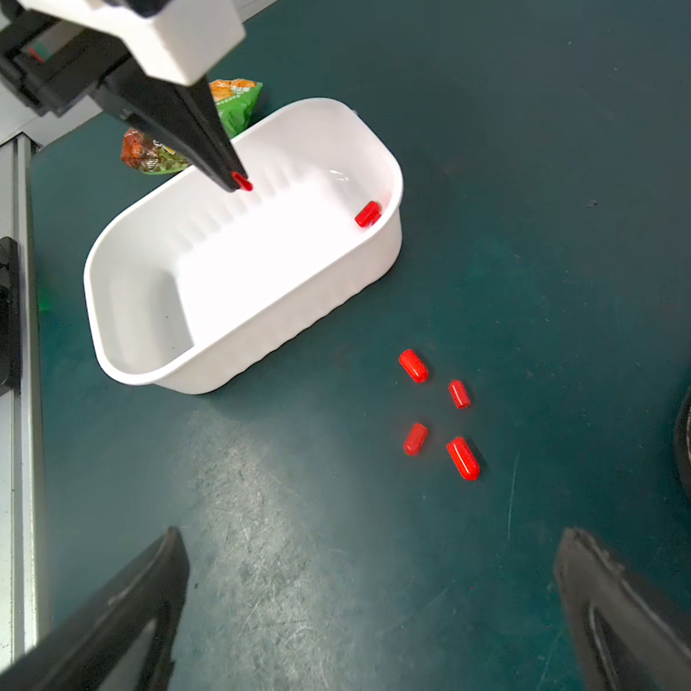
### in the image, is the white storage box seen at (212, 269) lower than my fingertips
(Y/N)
N.

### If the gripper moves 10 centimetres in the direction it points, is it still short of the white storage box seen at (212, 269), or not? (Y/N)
Y

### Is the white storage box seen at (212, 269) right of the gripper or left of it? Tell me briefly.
It's left for the white storage box seen at (212, 269).

